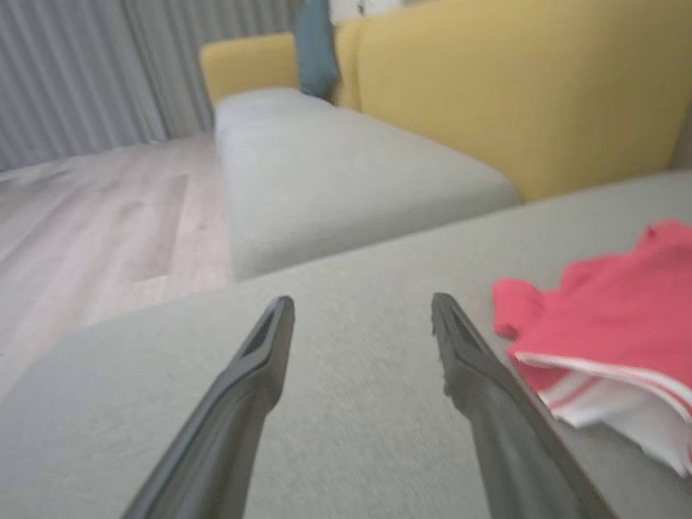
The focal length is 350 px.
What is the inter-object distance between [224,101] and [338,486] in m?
2.457

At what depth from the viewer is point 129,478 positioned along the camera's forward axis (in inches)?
8.72

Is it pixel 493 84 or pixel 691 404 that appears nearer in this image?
pixel 691 404

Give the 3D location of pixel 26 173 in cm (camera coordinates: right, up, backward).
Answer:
(-251.1, 67.9, -279.9)

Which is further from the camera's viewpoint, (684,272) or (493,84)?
(493,84)

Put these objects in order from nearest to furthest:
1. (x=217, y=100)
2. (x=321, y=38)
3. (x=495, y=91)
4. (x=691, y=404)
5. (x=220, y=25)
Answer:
(x=691, y=404) → (x=495, y=91) → (x=321, y=38) → (x=217, y=100) → (x=220, y=25)

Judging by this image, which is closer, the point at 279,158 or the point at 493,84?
the point at 493,84

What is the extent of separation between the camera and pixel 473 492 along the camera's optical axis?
18.5cm

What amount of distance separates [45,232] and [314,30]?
5.101ft

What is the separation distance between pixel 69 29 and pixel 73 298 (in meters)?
2.777

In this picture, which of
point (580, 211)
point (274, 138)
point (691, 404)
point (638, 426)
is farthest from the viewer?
point (274, 138)

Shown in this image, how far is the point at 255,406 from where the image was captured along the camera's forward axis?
0.072m

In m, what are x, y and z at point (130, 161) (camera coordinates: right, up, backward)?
(-1.592, 0.721, -2.665)

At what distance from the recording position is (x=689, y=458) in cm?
16.6

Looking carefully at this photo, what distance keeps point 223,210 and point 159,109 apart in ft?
7.121

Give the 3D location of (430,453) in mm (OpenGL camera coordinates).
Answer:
(52, -118, -206)

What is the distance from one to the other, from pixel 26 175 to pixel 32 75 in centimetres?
80.9

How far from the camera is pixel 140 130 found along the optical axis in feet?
10.370

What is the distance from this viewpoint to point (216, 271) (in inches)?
45.42

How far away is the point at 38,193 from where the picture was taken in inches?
87.80

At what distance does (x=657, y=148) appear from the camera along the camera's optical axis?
64.7 cm

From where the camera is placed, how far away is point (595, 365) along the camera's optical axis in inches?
7.41

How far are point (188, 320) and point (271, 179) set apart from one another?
0.452 metres
